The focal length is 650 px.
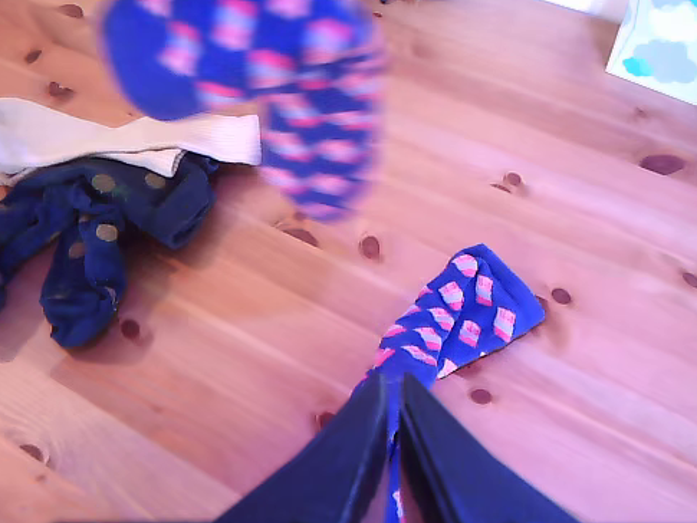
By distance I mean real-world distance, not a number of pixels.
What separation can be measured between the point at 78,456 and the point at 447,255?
289 mm

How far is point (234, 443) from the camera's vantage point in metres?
0.410

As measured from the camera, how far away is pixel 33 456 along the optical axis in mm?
406

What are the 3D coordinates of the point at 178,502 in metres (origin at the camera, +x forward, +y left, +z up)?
(0.387, 0.098, -0.140)

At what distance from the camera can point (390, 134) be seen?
60.4 cm

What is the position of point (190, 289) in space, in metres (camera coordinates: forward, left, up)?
(0.488, 0.117, -0.021)

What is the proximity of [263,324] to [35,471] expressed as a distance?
16.4cm

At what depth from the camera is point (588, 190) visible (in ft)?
1.822

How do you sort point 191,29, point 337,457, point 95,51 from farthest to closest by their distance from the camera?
point 95,51 > point 191,29 > point 337,457

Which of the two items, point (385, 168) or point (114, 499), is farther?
point (385, 168)

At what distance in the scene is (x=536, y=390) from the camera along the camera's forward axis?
0.431m

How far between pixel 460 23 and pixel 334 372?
46.9cm

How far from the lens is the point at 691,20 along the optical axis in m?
0.583

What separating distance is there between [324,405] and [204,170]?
222 millimetres

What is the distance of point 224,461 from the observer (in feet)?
1.320

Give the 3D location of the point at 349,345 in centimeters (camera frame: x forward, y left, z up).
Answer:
(45.5, -0.1, -5.9)

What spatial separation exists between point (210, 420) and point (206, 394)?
0.063 feet

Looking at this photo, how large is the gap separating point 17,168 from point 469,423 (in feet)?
1.239

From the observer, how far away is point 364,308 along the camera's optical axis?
1.558ft

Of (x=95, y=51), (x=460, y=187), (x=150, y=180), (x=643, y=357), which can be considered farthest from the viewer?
(x=95, y=51)

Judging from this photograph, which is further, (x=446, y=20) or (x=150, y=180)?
(x=446, y=20)

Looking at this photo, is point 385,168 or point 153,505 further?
point 385,168

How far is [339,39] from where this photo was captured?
27.0 cm
